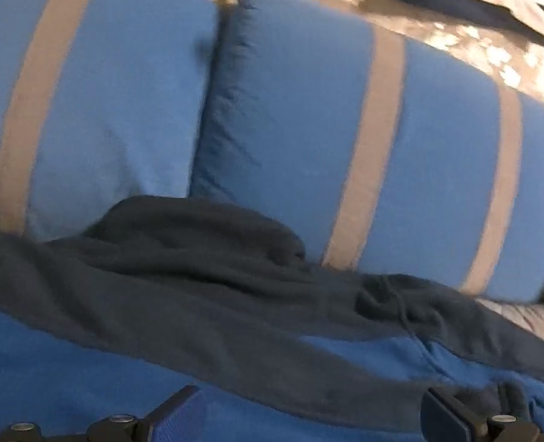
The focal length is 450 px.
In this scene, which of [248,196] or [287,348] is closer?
[287,348]

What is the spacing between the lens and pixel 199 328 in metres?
0.347

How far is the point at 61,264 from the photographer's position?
348 millimetres

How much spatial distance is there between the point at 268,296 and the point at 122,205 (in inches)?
6.93

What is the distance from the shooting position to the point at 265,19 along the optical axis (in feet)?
1.600

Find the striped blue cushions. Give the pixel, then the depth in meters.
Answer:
(368, 129), 0.519 meters

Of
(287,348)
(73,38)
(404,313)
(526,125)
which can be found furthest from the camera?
(526,125)

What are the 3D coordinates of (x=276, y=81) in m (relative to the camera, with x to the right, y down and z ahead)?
(0.002, -0.158, 0.490)

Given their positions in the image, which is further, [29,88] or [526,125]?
[526,125]

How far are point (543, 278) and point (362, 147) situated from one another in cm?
39.7

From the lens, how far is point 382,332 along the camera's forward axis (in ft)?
1.499

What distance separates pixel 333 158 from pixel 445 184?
0.161m

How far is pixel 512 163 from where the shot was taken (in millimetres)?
580

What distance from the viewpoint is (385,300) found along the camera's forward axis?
494 mm

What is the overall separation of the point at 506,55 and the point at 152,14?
22.66 inches

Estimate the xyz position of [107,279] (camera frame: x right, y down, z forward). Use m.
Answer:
(-0.139, 0.046, 0.357)

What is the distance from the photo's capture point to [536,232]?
2.000ft

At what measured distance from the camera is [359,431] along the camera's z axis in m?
0.293
